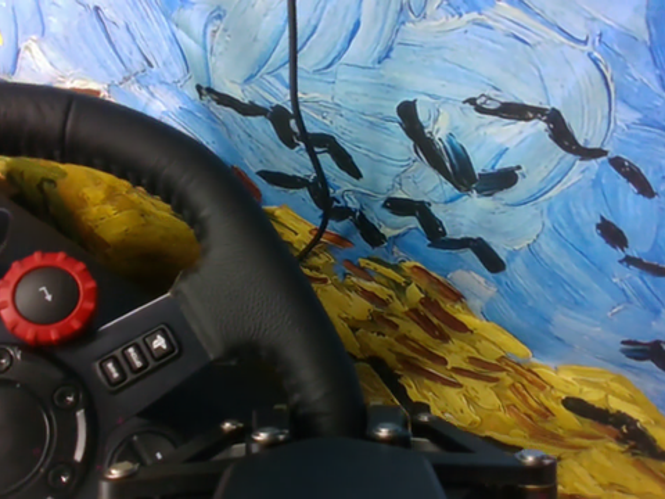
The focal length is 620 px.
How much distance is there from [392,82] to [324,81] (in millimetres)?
34

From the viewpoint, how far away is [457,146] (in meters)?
0.315

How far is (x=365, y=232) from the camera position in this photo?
0.342 metres

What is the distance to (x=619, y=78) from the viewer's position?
29.1 centimetres

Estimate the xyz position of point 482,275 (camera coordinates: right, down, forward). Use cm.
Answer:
(8.1, 1.4, 33.8)

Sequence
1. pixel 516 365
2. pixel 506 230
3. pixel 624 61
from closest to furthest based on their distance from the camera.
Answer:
pixel 624 61 → pixel 506 230 → pixel 516 365

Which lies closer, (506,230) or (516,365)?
(506,230)

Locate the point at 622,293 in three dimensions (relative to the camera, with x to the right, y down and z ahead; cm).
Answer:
(15.2, 2.3, 32.7)

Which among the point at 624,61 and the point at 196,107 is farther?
the point at 196,107

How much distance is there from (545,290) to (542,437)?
0.094 meters

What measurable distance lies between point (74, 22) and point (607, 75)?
0.267 metres

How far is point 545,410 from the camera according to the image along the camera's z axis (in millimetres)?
361

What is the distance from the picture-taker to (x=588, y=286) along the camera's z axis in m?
0.330

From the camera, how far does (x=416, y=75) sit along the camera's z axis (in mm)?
306

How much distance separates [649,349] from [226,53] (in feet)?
0.891

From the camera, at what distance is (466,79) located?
303 mm

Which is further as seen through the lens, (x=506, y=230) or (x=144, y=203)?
(x=144, y=203)

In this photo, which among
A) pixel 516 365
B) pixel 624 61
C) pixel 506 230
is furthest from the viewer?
pixel 516 365

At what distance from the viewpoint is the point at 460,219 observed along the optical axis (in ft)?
1.080

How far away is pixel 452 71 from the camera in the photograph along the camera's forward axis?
0.303m

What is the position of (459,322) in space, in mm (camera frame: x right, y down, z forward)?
(71, 41, 351)

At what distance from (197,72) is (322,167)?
0.081 meters
